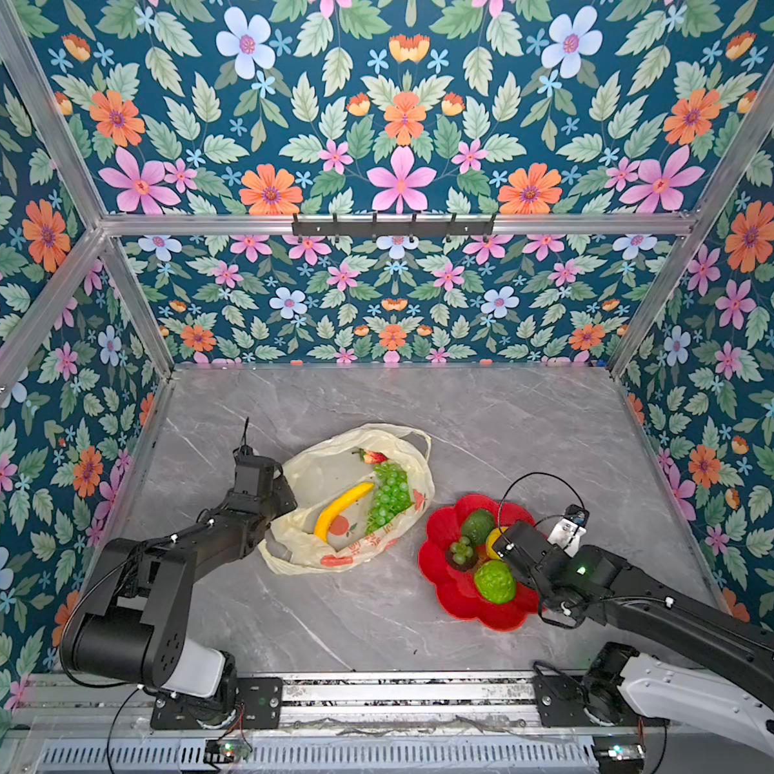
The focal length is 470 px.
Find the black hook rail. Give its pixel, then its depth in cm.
(455, 229), 93.0 cm
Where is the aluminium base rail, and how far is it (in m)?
(480, 701), 0.767 m
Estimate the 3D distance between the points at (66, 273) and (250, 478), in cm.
50.6
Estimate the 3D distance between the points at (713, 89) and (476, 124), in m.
0.386
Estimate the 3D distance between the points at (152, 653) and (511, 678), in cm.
60.3
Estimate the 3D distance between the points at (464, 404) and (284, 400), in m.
0.442
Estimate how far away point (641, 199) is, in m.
0.926
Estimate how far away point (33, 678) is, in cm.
78.5
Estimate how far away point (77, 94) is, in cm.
78.2
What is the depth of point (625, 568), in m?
0.570
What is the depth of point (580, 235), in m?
0.992
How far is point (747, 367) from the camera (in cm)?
85.4
